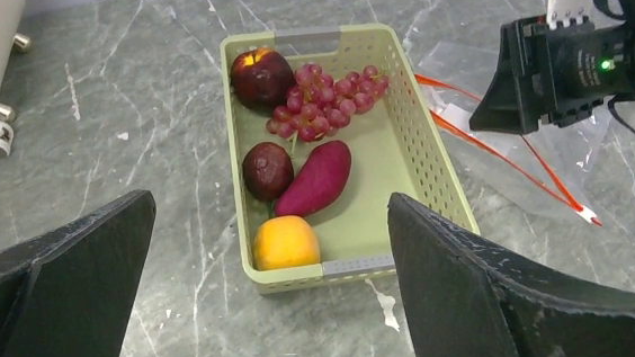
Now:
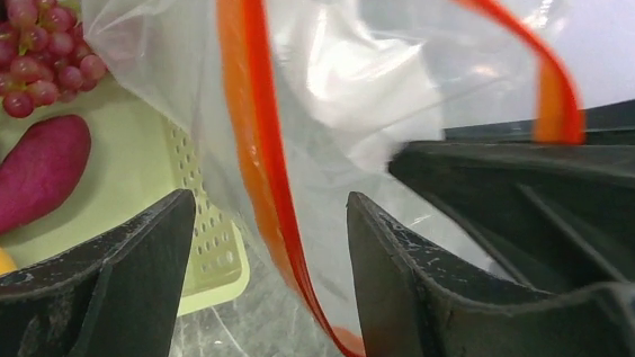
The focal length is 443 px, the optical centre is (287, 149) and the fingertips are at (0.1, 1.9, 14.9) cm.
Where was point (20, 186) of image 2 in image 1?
[312, 183]
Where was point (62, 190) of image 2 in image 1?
[337, 186]
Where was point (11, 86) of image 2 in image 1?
[302, 123]
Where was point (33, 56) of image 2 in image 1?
[312, 103]
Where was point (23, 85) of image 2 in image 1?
[308, 122]
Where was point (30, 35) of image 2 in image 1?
[310, 91]
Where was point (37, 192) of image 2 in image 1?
[322, 186]
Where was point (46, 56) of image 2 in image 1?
[319, 104]
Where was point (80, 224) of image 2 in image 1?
[352, 215]
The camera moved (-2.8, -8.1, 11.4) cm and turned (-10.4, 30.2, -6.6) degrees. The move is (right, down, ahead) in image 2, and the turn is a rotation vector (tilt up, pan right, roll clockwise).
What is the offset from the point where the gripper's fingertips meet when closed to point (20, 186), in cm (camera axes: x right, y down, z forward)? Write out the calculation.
Match in image 1: (312, 183)
Lens distortion: small
Corrected for the turn = (312, 183) rotated by (10.4, -30.2, 6.6) degrees = (61, 88)
Parallax in y = 88 - 186 = -98 px
Pixels from centre = 88 - 149 = -61 px
Depth = (focal length * move down - pixels from centre * move ahead) / parallax = (443 * (-8.1) - (-61) * 11.4) / (-98) = (-3588.3 - (-695.4)) / (-98) = -2892.9 / (-98) = 29.5 cm
Right of the camera ~ -17.9 cm
Down from the camera ~ 2.5 cm
Offset = (right, down, depth) - fingertips = (-17.9, 2.5, 29.5) - (0.1, 1.9, 14.9) = (-18.0, 0.6, 14.6) cm
Would closing now pinch that exact spot? no
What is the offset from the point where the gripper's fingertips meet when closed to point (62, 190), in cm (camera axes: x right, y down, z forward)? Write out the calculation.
Match in image 1: (337, 186)
Lens distortion: small
Corrected for the turn = (337, 186) rotated by (10.4, -30.2, 6.6) degrees = (92, 95)
Parallax in y = 95 - 190 = -95 px
Pixels from centre = 95 - 149 = -54 px
Depth = (focal length * move down - pixels from centre * move ahead) / parallax = (443 * (-8.1) - (-54) * 11.4) / (-95) = (-3588.3 - (-615.6)) / (-95) = -2972.7 / (-95) = 31.3 cm
Right of the camera = (x - centre x) * depth / focal length = (62 - 287) * 31.3 / 443 = -15.9 cm
Down from the camera = (y - centre y) * depth / focal length = (190 - 149) * 31.3 / 443 = 2.9 cm
Offset = (right, down, depth) - fingertips = (-15.9, 2.9, 31.3) - (0.1, 1.9, 14.9) = (-16.0, 1.0, 16.4) cm
Would closing now pinch that exact spot? no
